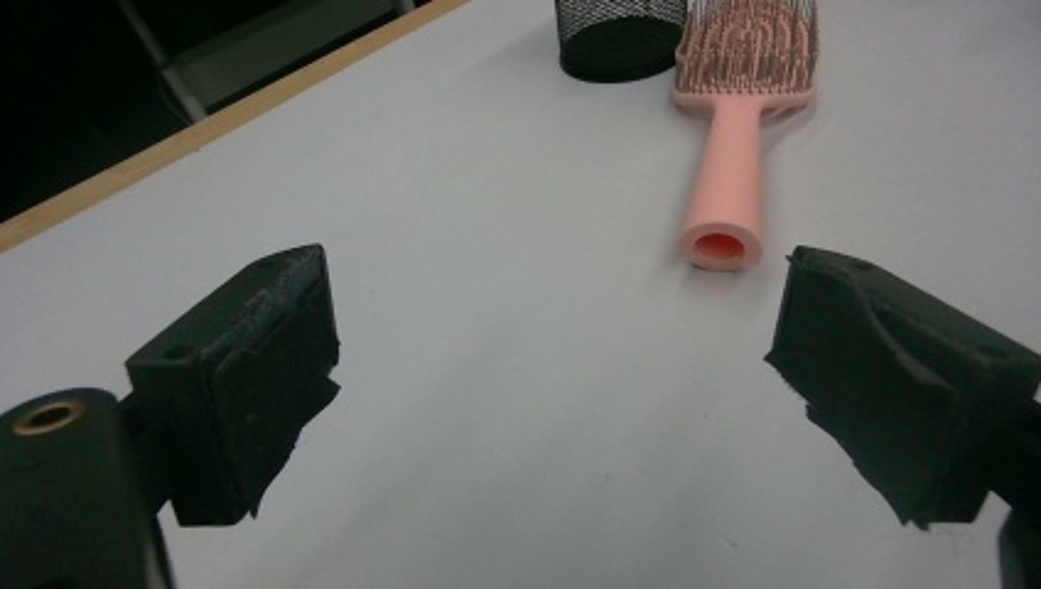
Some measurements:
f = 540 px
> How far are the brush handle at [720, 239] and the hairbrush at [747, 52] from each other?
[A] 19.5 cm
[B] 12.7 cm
[B]
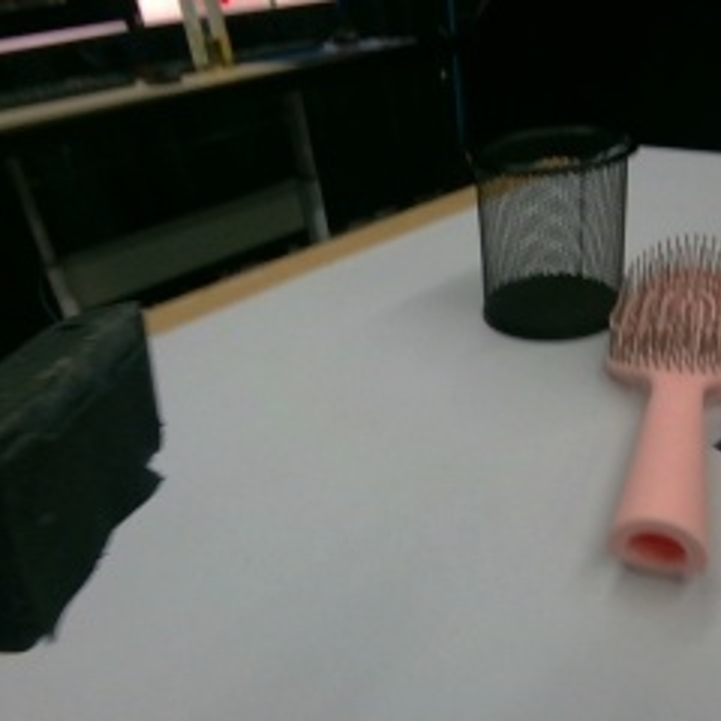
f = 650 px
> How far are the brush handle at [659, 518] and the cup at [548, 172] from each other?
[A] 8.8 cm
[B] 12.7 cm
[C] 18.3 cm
[C]
